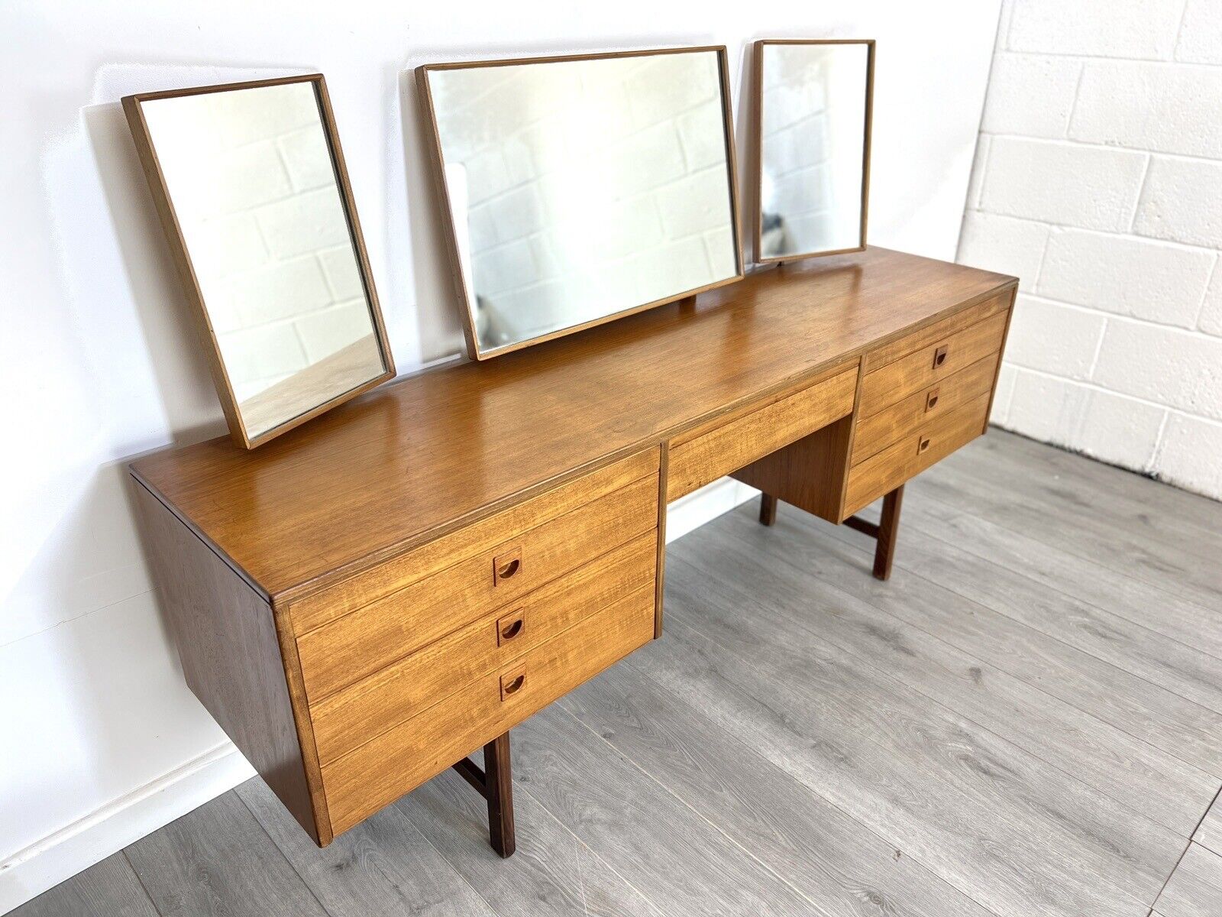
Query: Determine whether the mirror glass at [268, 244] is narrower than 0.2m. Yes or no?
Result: No
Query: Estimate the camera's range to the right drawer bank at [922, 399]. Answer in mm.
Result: I'd estimate 2885mm.
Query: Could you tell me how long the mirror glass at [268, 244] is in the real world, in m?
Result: 0.502m, roughly.
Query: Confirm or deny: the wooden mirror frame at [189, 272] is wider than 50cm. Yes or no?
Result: No
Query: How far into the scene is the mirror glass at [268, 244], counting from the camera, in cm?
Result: Somewhere near 216.0cm.
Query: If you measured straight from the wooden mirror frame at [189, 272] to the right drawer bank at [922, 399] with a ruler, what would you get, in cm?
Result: My estimate is 150.1cm.
